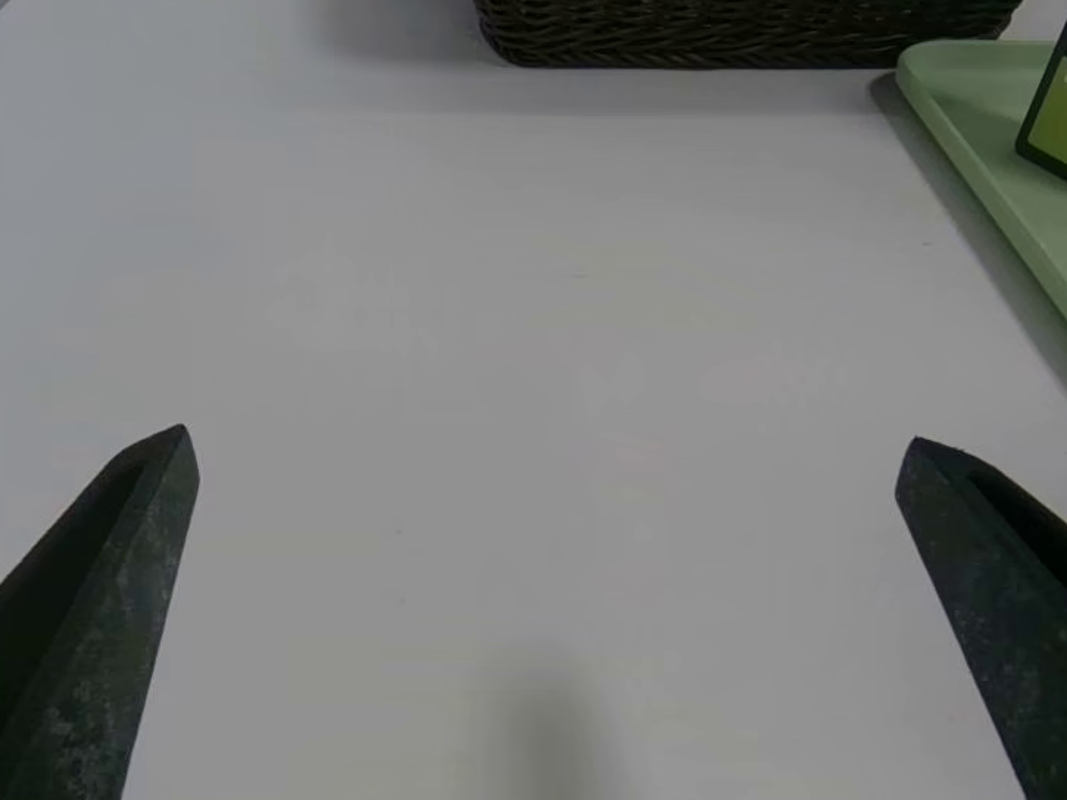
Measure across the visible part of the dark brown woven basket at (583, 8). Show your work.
Physical span ≈ 23.4 cm
Edges: (479, 9), (1013, 9)
Apparent span = 1013 - 479 = 534 px
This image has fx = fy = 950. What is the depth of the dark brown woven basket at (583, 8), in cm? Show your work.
Depth = focal length · physical span / apparent span = 950 · 23.4 / 534 = 41.6 cm
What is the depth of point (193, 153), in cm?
37.1
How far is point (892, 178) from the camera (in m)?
0.358
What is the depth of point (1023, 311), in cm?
29.7
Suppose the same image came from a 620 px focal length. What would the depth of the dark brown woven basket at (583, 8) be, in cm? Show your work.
Depth = focal length · physical span / apparent span = 620 · 23.4 / 534 = 27.2 cm
